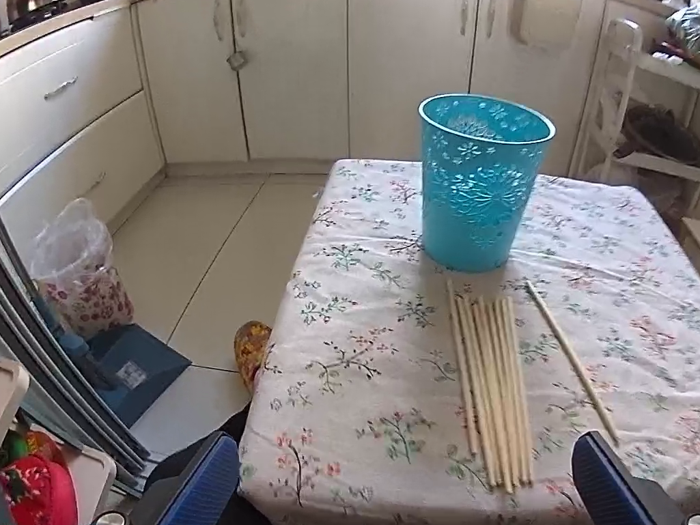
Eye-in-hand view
Set the gripper width for the turquoise basket located at x=477, y=181: how wide is it?
Answer:
Roughly 4.3 in
what's the real distance the turquoise basket located at x=477, y=181 to the floral tabletop located at x=644, y=352
Answer:
Roughly 9.3 in
From the camera, how far is the turquoise basket located at x=477, y=181?
Answer:
Roughly 14.0 in
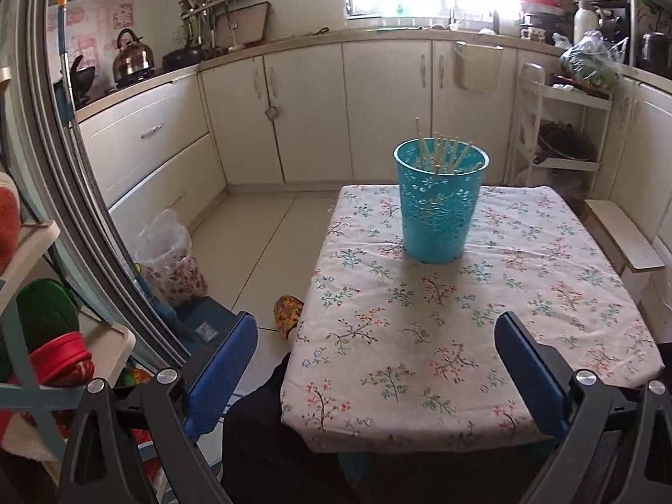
Set the gripper width for the turquoise cup located at x=440, y=204: how wide is it?
Answer:
Roughly 4.3 in
what's the real distance the turquoise cup located at x=440, y=204 to the small table located at x=472, y=327
Answer:
Roughly 6.4 in
From the camera, how far is the turquoise cup located at x=440, y=204?
Answer:
Roughly 14.6 in
